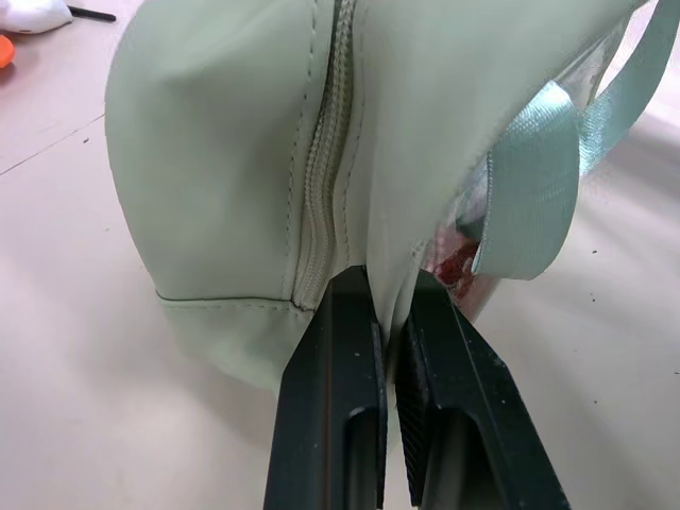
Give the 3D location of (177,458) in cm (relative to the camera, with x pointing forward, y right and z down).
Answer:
(16.0, -6.3, 7.9)

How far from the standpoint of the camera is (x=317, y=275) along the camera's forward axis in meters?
0.108

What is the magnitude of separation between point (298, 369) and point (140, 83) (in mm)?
67

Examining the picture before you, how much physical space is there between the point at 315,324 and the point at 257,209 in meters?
0.039

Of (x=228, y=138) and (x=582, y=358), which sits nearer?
(x=228, y=138)

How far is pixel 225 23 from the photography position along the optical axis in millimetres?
81

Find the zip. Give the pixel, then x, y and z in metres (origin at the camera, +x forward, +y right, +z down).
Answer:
[320,181], at (0.094, -0.005, -0.016)

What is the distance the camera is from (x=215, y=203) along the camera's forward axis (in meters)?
0.096

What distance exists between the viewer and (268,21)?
7.7 cm

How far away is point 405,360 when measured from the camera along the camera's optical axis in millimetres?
68

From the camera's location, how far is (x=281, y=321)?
0.118m

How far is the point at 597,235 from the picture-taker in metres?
0.247

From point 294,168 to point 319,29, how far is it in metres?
0.028

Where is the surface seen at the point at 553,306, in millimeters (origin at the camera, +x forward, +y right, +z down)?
(214, 108, 27)

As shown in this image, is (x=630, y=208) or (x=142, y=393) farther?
(x=630, y=208)

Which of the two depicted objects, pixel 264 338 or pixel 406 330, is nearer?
pixel 406 330

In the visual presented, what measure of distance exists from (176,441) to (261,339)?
2.92 inches

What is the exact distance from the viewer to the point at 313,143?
0.089 meters
